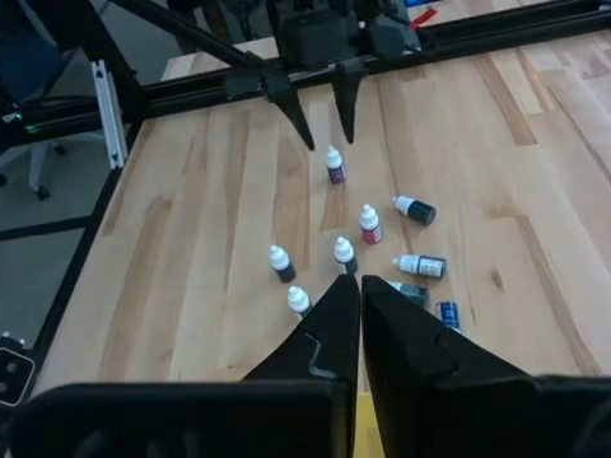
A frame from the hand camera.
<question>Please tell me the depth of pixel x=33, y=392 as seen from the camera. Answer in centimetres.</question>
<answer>I'd estimate 40.5 cm.</answer>
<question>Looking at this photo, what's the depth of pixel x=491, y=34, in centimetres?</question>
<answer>57.5 cm from the camera.</answer>
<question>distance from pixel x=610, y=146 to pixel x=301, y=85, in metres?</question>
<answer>My estimate is 0.410 m.</answer>
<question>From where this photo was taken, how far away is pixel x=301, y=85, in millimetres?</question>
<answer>Somewhere near 626 mm.</answer>
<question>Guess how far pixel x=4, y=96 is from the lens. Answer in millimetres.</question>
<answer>675 mm from the camera.</answer>
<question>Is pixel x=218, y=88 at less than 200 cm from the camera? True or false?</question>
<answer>true</answer>
